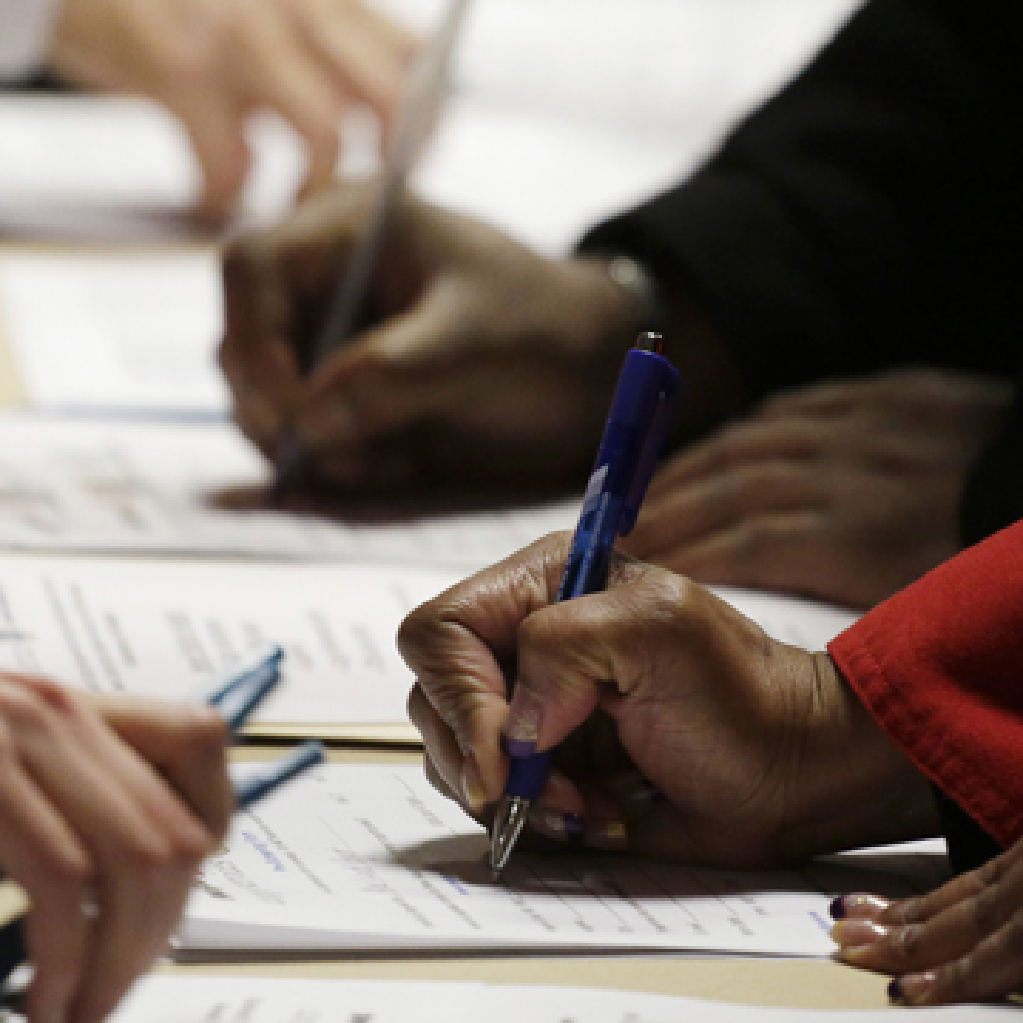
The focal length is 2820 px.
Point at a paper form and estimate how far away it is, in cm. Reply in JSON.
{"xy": [547, 902], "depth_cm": 64.8}
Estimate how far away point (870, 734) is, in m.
0.68
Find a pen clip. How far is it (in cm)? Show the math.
Location: (652, 436)
Edge pixels: (626, 535), (669, 362)
Span in pixels = √((669 - 626)² + (535 - 362)²) = 178 px
Real span ≈ 4.2 cm
Depth = focal length × real span / span in pixels = 2820 × 4.2 / 178 = 66.5 cm
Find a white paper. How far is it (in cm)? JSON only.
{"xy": [188, 623], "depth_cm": 80.5}
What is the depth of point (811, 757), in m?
0.67
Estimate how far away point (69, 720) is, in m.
0.56
